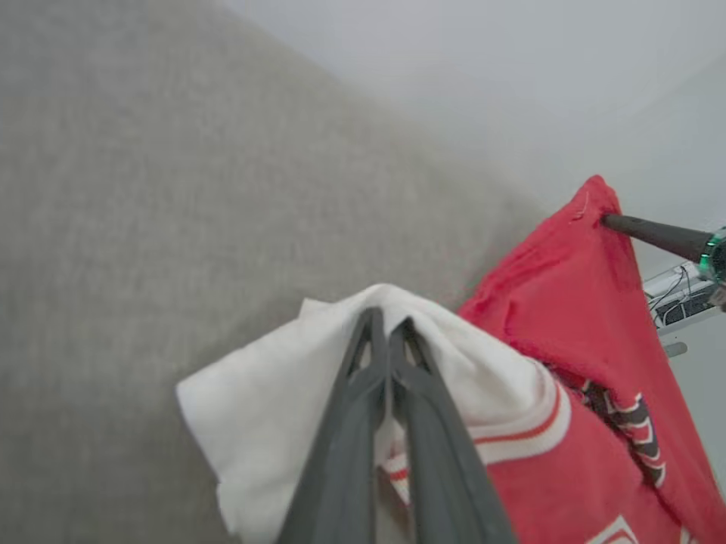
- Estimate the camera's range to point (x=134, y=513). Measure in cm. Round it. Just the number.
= 10
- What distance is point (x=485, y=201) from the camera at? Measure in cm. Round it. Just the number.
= 32
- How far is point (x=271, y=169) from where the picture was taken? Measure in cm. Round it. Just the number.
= 19
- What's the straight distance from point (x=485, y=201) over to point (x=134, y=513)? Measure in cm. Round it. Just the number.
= 30
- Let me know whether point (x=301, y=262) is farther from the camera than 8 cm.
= yes
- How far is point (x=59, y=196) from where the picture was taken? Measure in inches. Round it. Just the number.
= 5
